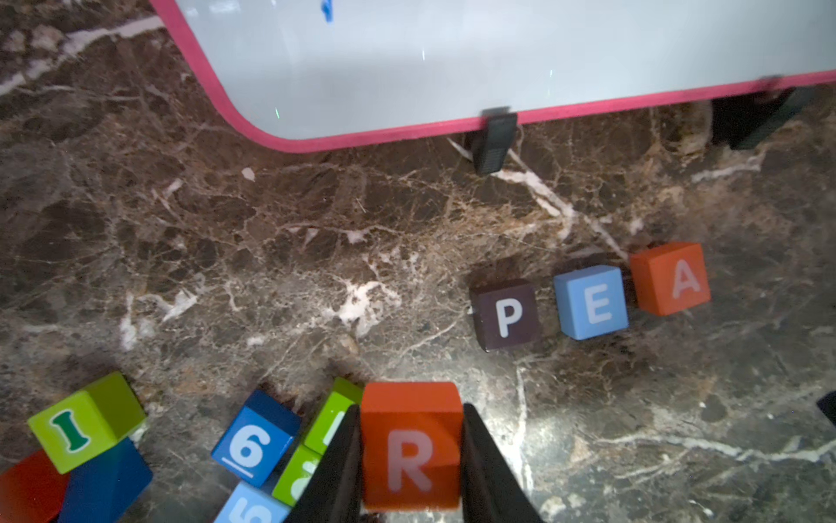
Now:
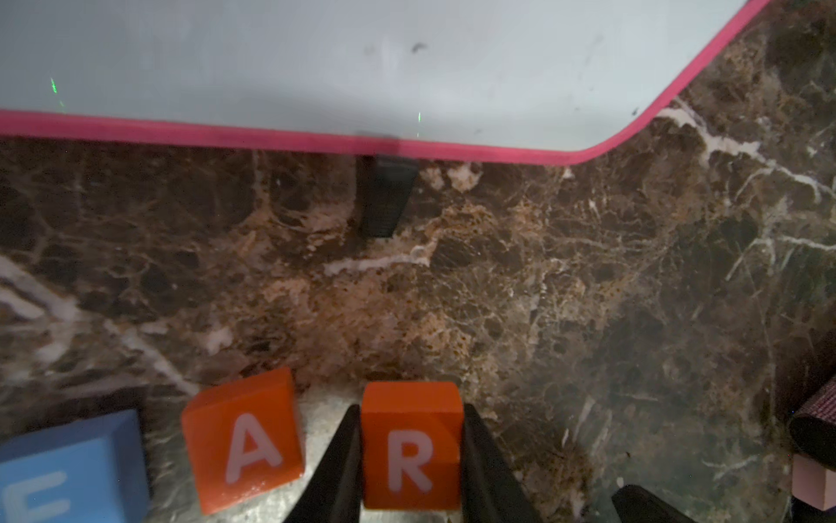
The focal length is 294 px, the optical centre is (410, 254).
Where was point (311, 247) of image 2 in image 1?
[684, 165]
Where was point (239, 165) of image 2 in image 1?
[642, 117]
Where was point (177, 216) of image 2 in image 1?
[613, 154]
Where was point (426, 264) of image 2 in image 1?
[758, 170]
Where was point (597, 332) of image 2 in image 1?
out of view
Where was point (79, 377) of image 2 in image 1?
[575, 247]
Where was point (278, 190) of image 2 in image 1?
[664, 130]
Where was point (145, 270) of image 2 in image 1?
[600, 187]
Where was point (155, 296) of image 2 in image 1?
[605, 201]
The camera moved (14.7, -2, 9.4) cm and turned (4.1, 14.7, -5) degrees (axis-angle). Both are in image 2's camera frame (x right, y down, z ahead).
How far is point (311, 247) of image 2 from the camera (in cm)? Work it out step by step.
In image 1: (684, 165)
Lens distortion: small
Corrected for the turn = (684, 165) rotated by (-4.1, -14.7, 5) degrees = (570, 217)
Shift in x = 570 − 311 = 259 px
Pixels from centre = 570 − 410 = 160 px
Depth = (focal length × move right − pixels from centre × move ahead) ÷ shift = (294 × 14.7 − 160 × 9.4) ÷ 259 = (4321.8 − 1504) ÷ 259 = 2817.8 ÷ 259 = 10.9 cm
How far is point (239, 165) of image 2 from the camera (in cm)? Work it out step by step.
In image 1: (642, 117)
Lens distortion: small, but non-square pixels can throw off triangulation
Depth ≈ 10.1 cm
